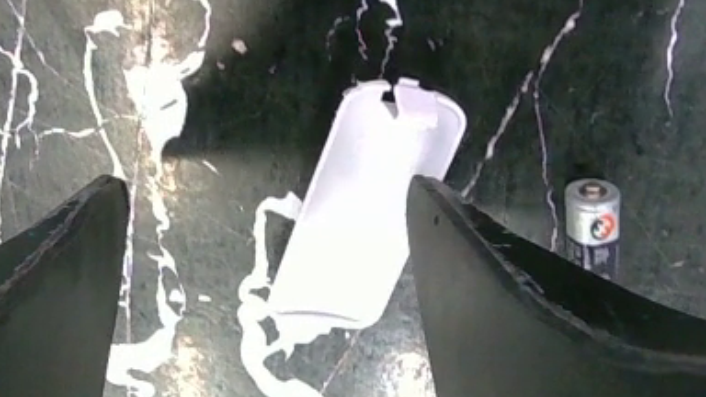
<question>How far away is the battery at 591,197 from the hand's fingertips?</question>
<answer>63 mm</answer>
